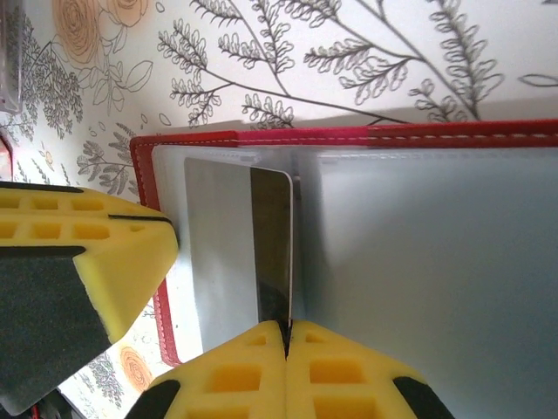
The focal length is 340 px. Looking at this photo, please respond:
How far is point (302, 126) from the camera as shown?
0.304ft

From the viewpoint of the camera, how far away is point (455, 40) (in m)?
0.07

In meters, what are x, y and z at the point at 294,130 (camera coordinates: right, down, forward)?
(0.003, -0.021, 0.093)

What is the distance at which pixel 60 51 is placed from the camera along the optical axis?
15.9cm

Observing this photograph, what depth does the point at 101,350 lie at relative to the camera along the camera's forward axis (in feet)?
0.35

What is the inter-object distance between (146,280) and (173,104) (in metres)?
0.06

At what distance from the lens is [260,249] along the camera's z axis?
0.10 meters

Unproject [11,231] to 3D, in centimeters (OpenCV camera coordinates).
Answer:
(-7.9, 0.7, 9.8)

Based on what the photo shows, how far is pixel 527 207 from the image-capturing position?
6.2cm

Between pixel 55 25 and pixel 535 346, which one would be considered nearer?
pixel 535 346

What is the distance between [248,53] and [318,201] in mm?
47

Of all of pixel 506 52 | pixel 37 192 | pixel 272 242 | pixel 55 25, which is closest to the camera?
pixel 506 52

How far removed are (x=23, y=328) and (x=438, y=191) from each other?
4.34 inches

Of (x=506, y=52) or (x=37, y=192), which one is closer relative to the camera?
(x=506, y=52)

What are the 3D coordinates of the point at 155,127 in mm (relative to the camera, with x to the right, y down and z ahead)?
(-49, -32, 131)

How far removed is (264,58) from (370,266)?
0.06 m

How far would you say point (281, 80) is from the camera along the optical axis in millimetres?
93

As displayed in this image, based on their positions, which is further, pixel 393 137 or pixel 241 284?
pixel 241 284

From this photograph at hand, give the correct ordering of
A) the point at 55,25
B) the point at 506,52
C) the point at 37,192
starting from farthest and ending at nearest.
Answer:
the point at 55,25 → the point at 37,192 → the point at 506,52

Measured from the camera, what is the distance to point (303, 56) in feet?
0.29

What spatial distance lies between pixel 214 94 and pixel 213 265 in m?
0.06

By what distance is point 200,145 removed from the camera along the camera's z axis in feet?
0.38

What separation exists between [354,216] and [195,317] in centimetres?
8.6
